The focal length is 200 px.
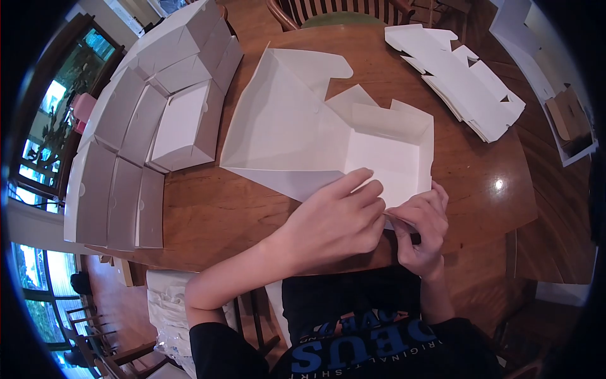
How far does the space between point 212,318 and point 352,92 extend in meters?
0.38

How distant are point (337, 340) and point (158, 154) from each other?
0.45 meters

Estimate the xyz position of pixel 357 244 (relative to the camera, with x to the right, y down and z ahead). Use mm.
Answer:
(45, 43, 164)

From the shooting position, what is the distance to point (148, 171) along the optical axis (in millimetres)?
303

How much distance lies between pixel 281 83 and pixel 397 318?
0.41 m

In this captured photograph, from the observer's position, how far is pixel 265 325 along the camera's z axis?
900 millimetres

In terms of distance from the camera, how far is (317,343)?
23.9 cm

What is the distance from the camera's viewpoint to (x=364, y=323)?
289 mm

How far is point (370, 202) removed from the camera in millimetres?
167

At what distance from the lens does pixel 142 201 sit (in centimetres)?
27.8

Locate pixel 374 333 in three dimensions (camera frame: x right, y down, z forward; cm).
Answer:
(10.8, 21.9, 23.8)

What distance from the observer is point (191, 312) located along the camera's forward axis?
0.22 meters

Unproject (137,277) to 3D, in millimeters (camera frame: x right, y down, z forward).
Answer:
(-1298, 631, 977)

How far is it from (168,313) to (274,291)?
1.383 ft

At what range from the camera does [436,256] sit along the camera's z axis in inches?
7.19

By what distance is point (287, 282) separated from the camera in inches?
19.24
